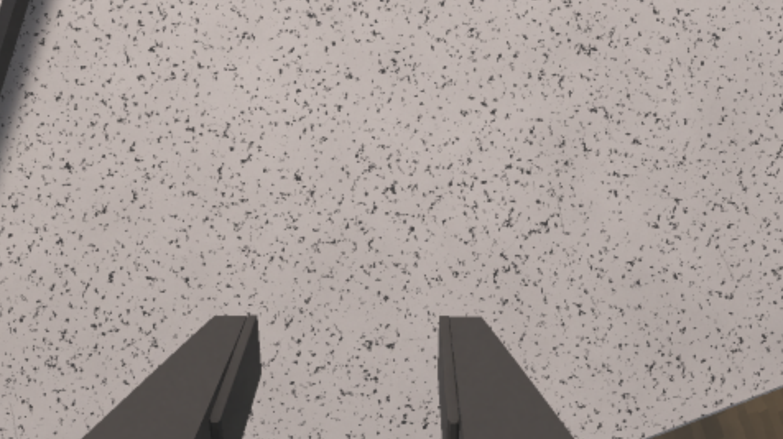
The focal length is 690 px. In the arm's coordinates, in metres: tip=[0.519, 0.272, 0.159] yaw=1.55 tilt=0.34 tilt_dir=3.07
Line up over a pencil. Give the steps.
Pencil: pixel (7, 28)
Spot straight below the gripper: (369, 243)
Offset right in the image ~ -0.125 m
Offset up in the image ~ 0.075 m
Image right, in the arm's axes = (cos(yaw), sin(yaw)) = (cos(1.55), sin(1.55)) = (0.021, 1.000)
Image up, in the arm's axes = (-sin(yaw), cos(yaw)) = (-1.000, 0.021)
Move = offset right * image right + offset up * image up = -0.125 * (0.021, 1.000) + 0.075 * (-1.000, 0.021) = (-0.078, -0.123) m
Goal = tip + move = (0.519, 0.272) + (-0.078, -0.123) = (0.441, 0.149) m
Distance to move = sqrt((-0.078)**2 + (-0.123)**2) = 0.146 m
Lined up before moving (within 0.02 m)? 0.146 >= 0.02, so no
